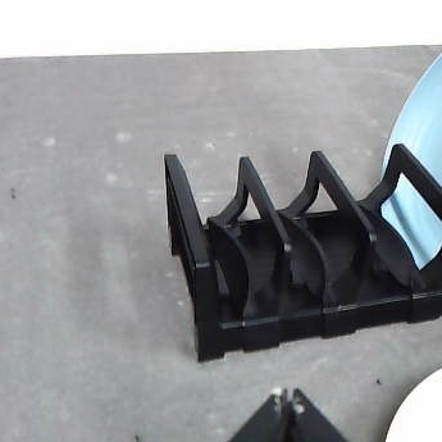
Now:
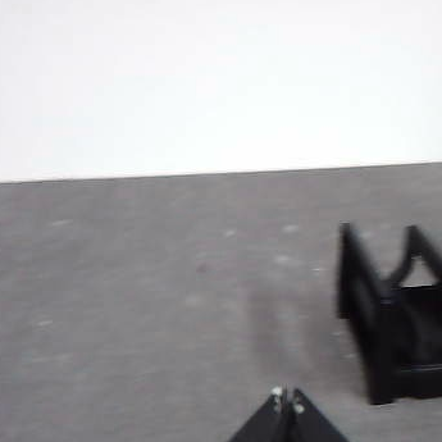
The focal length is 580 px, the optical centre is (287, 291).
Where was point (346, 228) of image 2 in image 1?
[170, 161]
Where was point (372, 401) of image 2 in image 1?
[199, 358]
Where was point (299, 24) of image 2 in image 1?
out of view
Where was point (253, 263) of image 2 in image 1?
[77, 184]
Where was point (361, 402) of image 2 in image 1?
[189, 360]
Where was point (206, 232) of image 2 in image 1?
[21, 141]
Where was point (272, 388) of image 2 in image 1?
[91, 349]
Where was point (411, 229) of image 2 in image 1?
[243, 162]
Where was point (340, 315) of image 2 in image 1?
[173, 253]
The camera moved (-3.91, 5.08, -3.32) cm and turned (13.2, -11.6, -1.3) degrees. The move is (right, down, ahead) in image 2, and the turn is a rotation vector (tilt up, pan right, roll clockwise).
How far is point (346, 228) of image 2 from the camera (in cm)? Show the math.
Match in image 1: (170, 161)
Lens distortion: small
Without the rotation = (170, 161) rotated by (-13.2, 11.6, 1.3) degrees = (292, 297)
Shift in y = 297 - 228 = 69 px
Pixels from centre = 297 - 291 = 6 px
Depth = (focal length × move down - pixels from centre × move ahead) / shift = (580 × 5.08 - 6 × (-3.32)) / 69 = (2946.4 - (-19.92)) / 69 = 2966.32 / 69 = 43.0 cm
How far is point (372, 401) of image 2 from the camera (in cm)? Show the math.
Match in image 1: (199, 358)
Lens distortion: small
Without the rotation = (199, 358) rotated by (-13.2, 11.6, 1.3) degrees = (313, 498)
Shift in y = 498 - 401 = 97 px
Pixels from centre = 498 - 291 = 207 px
Depth = (focal length × move down - pixels from centre × move ahead) / shift = (580 × 5.08 - 207 × (-3.32)) / 97 = (2946.4 - (-687.24)) / 97 = 3633.64 / 97 = 37.5 cm
